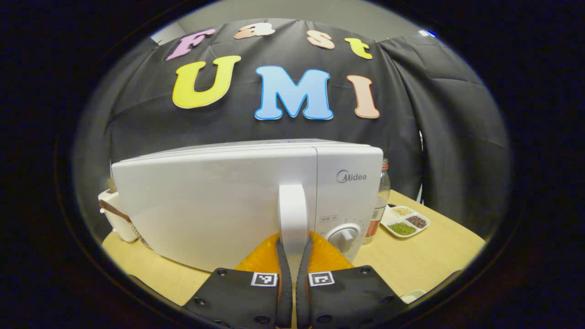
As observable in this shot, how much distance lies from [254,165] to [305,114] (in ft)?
1.892

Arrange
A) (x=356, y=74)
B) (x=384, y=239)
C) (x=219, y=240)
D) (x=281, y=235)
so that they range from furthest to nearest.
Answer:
(x=356, y=74), (x=384, y=239), (x=219, y=240), (x=281, y=235)

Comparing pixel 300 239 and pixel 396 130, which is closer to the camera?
pixel 300 239

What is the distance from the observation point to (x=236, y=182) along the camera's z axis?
0.128 metres

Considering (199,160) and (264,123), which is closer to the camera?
(199,160)

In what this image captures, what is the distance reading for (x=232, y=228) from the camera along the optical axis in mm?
139

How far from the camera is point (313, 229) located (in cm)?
14.8

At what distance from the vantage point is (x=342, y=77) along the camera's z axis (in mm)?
631

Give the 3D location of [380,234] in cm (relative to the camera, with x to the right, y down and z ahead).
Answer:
(25.5, 21.8, 32.0)

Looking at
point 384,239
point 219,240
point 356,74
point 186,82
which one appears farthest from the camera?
point 356,74

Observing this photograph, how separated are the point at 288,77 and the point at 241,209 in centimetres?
69.1

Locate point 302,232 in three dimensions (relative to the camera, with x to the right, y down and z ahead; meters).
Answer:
(0.008, 0.061, 0.110)

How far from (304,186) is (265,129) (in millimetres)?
514

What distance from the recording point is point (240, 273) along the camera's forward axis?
0.063 metres

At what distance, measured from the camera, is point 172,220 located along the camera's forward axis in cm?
13.1

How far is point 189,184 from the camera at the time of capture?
12.4cm

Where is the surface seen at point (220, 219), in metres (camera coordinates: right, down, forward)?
(-0.078, 0.065, 0.135)

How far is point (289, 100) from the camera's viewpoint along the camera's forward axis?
0.598m

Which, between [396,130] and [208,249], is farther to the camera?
[396,130]

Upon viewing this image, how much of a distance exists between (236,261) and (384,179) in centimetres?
30.7

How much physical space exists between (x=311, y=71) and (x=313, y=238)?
2.611 feet

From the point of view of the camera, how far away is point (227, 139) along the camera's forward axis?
551mm

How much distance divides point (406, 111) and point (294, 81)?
29.47 inches
